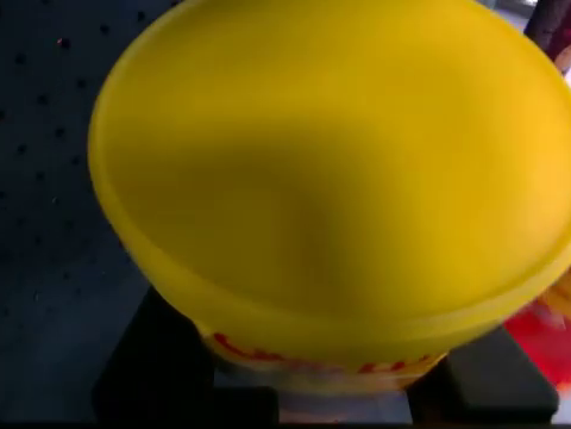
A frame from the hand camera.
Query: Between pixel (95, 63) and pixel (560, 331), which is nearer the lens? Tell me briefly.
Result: The closer one is pixel (560, 331).
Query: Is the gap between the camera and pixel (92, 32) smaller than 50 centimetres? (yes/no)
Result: Yes
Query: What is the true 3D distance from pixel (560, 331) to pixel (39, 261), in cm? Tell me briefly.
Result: 35.2 centimetres
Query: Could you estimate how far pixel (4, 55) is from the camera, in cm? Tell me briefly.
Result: It's roughly 23.2 centimetres from the lens.
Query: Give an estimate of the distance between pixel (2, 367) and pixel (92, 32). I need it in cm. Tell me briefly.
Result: Looks like 27.4 centimetres.
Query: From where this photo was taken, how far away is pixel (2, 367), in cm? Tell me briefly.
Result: The camera is 30.8 centimetres from pixel (2, 367).
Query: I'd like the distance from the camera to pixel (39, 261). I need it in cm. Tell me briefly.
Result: Pixel (39, 261) sits about 31.1 centimetres away.
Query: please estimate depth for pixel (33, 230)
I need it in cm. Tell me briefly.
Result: I'd say 29.6 centimetres.
